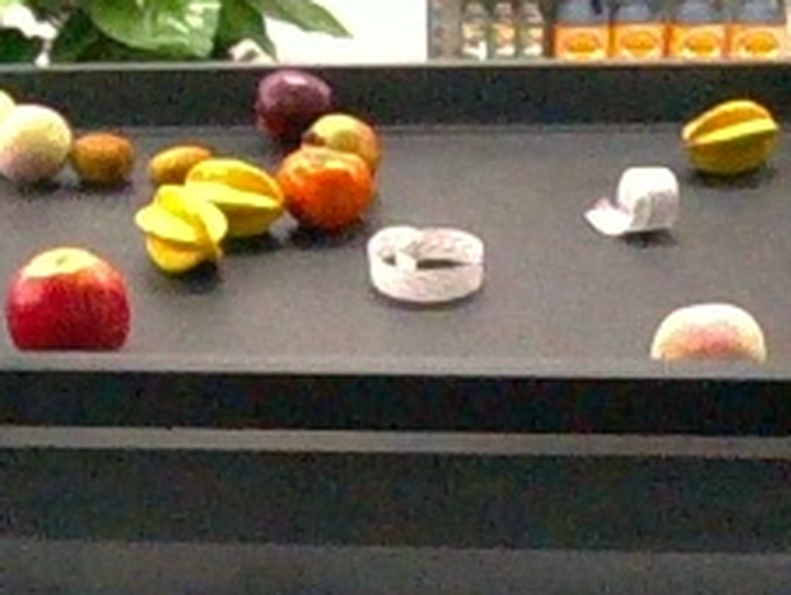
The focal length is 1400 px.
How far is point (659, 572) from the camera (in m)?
0.835
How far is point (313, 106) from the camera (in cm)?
149.6
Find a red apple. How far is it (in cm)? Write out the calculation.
Pixel: (68, 295)
Opposite edges: (8, 299), (127, 299)
Span in pixels = 127 - 8 = 119 px
Actual span ≈ 8.7 cm
Depth = focal length × actual span / span in pixels = 1400 × 8.7 / 119 = 102.4 cm
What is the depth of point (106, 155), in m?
1.406
